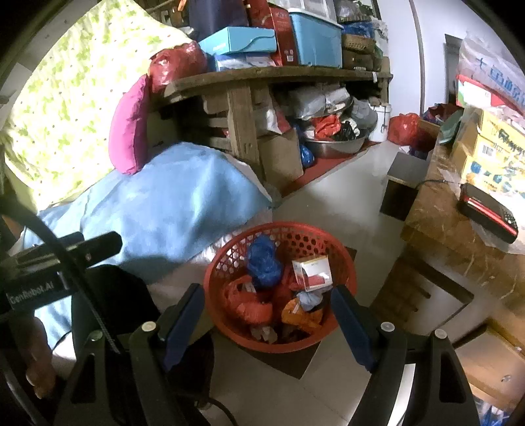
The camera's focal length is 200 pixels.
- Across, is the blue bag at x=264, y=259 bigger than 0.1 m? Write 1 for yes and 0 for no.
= 0
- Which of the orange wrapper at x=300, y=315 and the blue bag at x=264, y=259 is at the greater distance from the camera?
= blue bag
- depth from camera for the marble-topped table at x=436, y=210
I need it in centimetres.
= 20.4
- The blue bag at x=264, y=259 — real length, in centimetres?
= 9.8
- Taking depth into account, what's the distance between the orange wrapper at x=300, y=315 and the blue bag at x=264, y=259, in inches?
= 4.6
